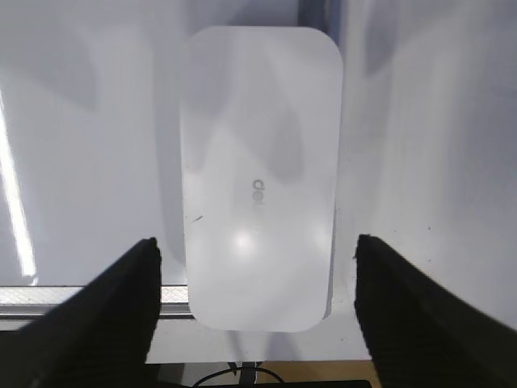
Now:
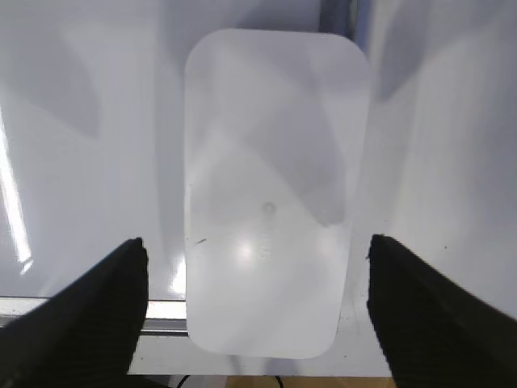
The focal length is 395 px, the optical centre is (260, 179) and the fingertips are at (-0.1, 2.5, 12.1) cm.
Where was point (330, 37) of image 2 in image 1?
[307, 31]
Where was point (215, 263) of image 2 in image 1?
[212, 240]
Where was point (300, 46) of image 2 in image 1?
[280, 40]
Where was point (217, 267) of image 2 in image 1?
[214, 244]
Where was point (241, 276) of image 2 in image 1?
[236, 257]
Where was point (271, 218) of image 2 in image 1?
[259, 199]
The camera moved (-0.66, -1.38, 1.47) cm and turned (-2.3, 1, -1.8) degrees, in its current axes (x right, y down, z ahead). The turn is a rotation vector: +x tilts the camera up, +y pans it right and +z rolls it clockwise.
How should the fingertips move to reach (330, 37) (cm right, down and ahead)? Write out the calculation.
In image 1: (307, 31)
Lens distortion: small
With the camera's turn undone = (307, 31) rotated by (2.3, -1, 1.8) degrees = (306, 14)
Disparity in x = 306 - 330 = -24 px
Pixels from centre = 306 - 260 = 46 px
Depth = (focal length · move right - pixels from centre · move ahead) / disparity = (395 · (-0.66) - 46 · 1.47) / (-24) = (-260.7 - 67.62) / (-24) = -328.32 / (-24) = 13.7 cm
Right of the camera = (x - centre x) · depth / focal length = (330 - 260) · 13.7 / 395 = 2.4 cm
Down from the camera = (y - centre y) · depth / focal length = (37 - 179) · 13.7 / 395 = -4.9 cm
Offset = (right, down, depth) - fingertips = (2.4, -4.9, 13.7) - (-0.1, 2.5, 12.1) = (2.5, -7.4, 1.6) cm
Would the fingertips close on that exact spot? no
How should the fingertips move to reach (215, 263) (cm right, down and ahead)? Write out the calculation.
In image 1: (212, 240)
Lens distortion: small
With the camera's turn undone = (212, 240) rotated by (2.3, -1, 1.8) degrees = (204, 222)
Disparity in y = 222 - 263 = -41 px
Pixels from centre = 222 - 179 = 43 px
Depth = (focal length · move down - pixels from centre · move ahead) / disparity = (395 · (-1.38) - 43 · 1.47) / (-41) = (-545.1 - 63.21) / (-41) = -608.31 / (-41) = 14.8 cm
Right of the camera = (x - centre x) · depth / focal length = (215 - 260) · 14.8 / 395 = -1.7 cm
Down from the camera = (y - centre y) · depth / focal length = (263 - 179) · 14.8 / 395 = 3.1 cm
Offset = (right, down, depth) - fingertips = (-1.7, 3.1, 14.8) - (-0.1, 2.5, 12.1) = (-1.6, 0.6, 2.7) cm
Would the fingertips close on that exact spot? no
